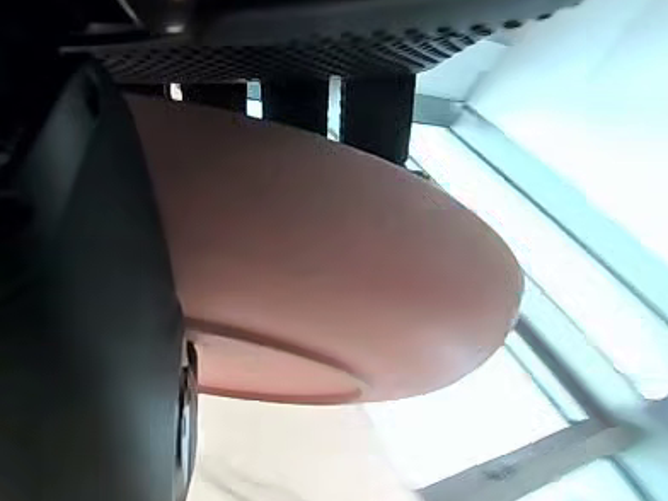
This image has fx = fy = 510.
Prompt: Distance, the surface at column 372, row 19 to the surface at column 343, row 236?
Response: 3.7 centimetres

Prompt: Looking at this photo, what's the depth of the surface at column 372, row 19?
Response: 5.5 centimetres

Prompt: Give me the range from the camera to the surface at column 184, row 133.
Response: 7.4 centimetres

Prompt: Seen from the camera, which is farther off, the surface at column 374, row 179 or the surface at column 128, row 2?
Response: the surface at column 374, row 179

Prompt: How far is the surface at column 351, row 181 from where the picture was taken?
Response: 8.4 centimetres

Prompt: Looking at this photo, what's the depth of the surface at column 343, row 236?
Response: 8.5 centimetres

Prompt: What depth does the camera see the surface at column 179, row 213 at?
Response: 7.2 centimetres

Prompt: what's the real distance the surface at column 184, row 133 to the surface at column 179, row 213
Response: 1.2 centimetres

